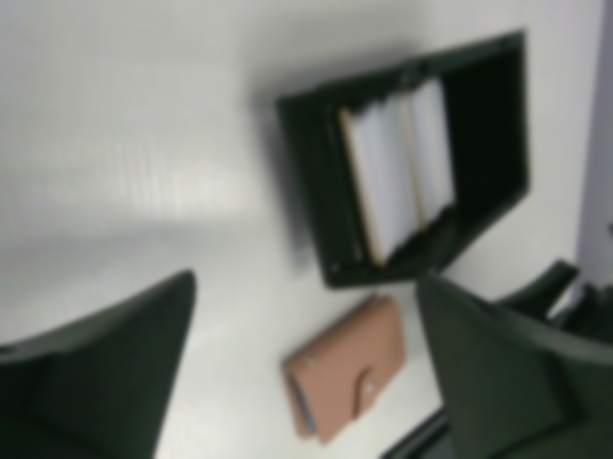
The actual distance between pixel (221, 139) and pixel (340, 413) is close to 210 mm.
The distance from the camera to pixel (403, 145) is 210 mm.
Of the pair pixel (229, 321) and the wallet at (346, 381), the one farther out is the wallet at (346, 381).
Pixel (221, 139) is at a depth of 206 mm.
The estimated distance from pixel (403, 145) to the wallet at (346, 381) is 170 mm.
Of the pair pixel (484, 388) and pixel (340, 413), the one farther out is pixel (340, 413).
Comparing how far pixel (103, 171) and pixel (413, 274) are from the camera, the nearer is pixel (103, 171).
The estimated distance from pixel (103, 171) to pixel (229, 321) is 109 mm.
